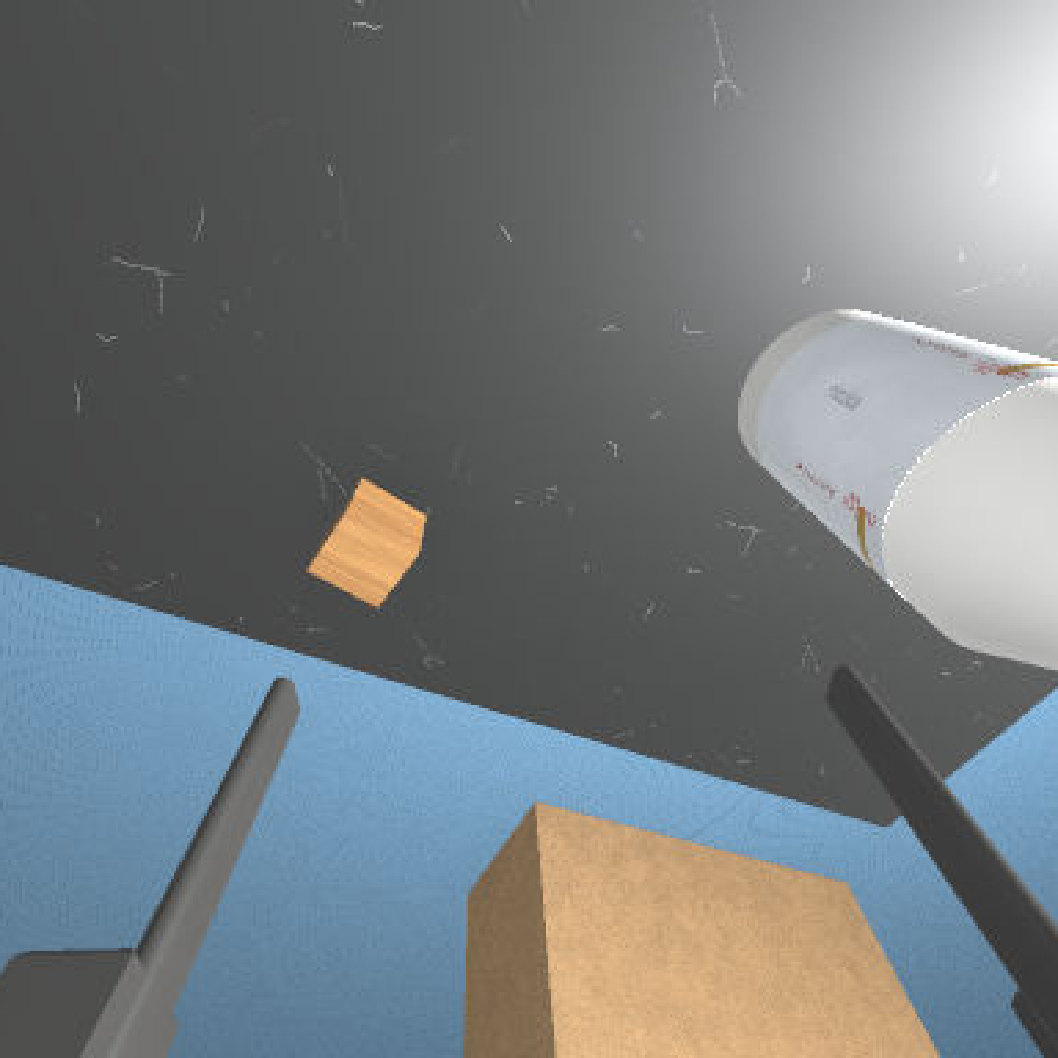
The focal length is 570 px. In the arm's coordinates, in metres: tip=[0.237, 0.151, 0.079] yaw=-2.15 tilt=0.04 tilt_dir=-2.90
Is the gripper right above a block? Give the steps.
Block: at (370, 544)
Going straight down, the gripper lands at: (532, 493)
Offset right in the image ≈ -0.052 m
Offset up in the image ≈ -0.004 m
Image right, in the arm's axes = (cos(yaw), sin(yaw)) = (cos(-2.15), sin(-2.15)) = (-0.547, -0.837)
Image up, in the arm's axes = (-sin(yaw), cos(yaw)) = (0.837, -0.547)
Move = offset right × image right + offset up × image up = -0.052 × (-0.547, -0.837) + (-0.004) × (0.837, -0.547) = (0.025, 0.046) m
Goal = tip + move = (0.237, 0.151) + (0.025, 0.046) = (0.262, 0.197) m
Distance to move = √(0.025² + 0.046²) = 0.052 m
Lined up (within 0.02 m)? 0.052 ≥ 0.02, so no
